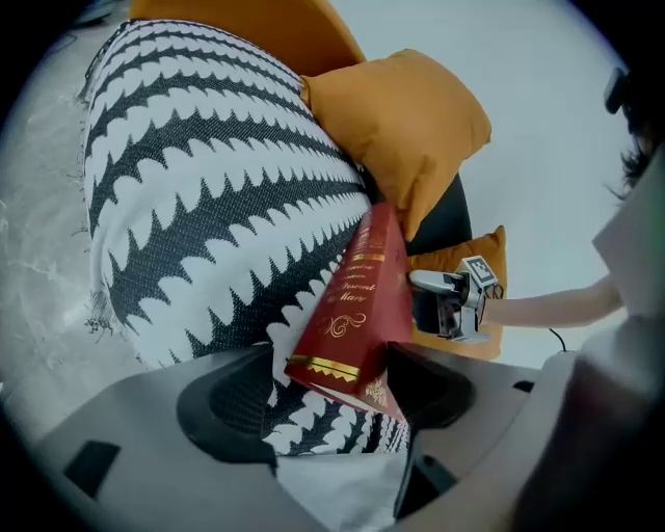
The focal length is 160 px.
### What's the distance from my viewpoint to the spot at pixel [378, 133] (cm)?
Roughly 21.9 cm from the viewpoint.

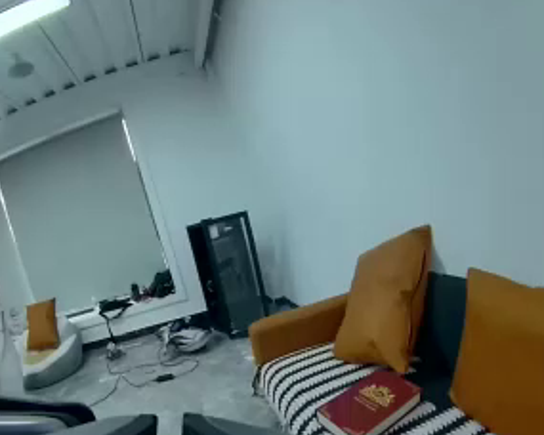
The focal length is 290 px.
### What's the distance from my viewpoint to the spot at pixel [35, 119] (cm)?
Roughly 242.8 cm from the viewpoint.

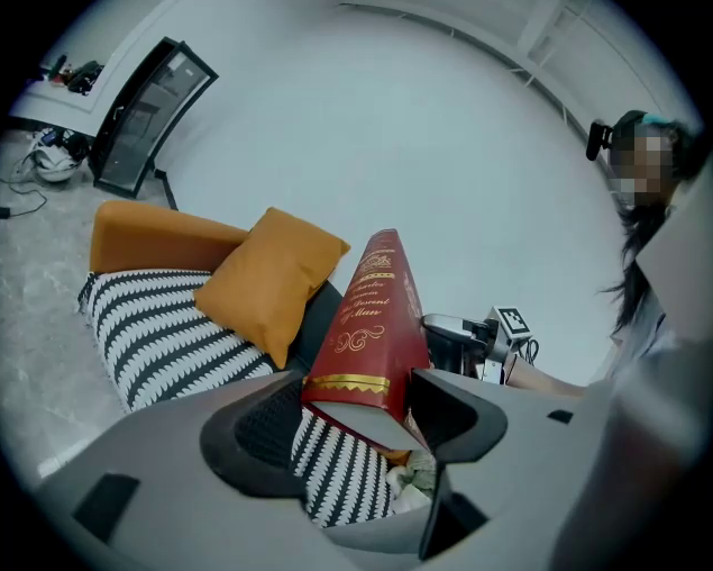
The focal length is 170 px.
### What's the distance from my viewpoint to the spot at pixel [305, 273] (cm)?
Roughly 54.0 cm from the viewpoint.

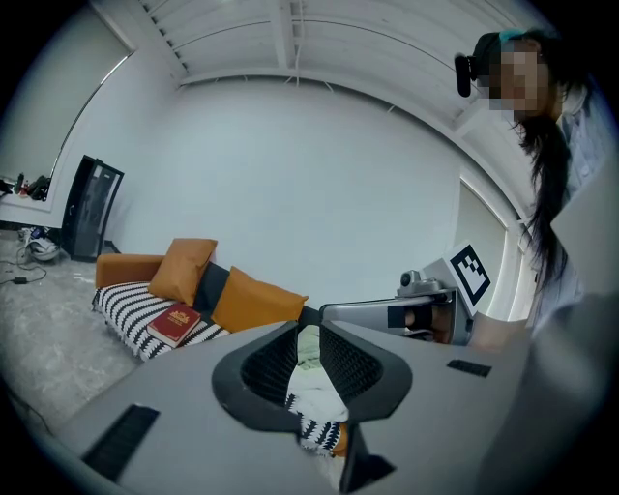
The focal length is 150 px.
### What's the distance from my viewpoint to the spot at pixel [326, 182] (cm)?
Roughly 99.8 cm from the viewpoint.

